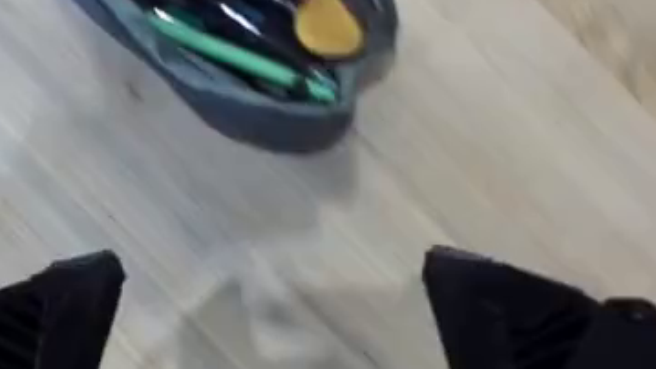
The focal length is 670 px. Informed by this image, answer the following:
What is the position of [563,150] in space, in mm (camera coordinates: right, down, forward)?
(139, -20, 412)

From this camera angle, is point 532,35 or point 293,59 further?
point 532,35

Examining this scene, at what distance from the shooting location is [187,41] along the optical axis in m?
0.371

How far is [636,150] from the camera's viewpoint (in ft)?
1.361

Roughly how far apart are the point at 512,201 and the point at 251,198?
0.155 meters

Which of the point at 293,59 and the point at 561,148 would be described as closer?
the point at 293,59

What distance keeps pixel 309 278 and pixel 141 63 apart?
0.542ft

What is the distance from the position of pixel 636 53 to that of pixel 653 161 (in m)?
0.065

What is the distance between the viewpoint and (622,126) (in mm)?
415

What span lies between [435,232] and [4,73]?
10.94 inches

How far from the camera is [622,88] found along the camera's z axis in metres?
0.417

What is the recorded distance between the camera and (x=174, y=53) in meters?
0.339

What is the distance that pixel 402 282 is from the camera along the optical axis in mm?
401

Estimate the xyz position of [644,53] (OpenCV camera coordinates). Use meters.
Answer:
(0.186, -0.077, 0.420)

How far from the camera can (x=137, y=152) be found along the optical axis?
1.304 feet

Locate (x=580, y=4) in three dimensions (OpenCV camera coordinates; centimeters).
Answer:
(14.9, -10.7, 42.0)

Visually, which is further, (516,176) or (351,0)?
(516,176)

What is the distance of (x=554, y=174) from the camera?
411 millimetres

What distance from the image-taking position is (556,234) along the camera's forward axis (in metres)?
0.408

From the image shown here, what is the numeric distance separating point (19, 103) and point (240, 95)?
16.4cm

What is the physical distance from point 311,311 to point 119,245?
122 millimetres
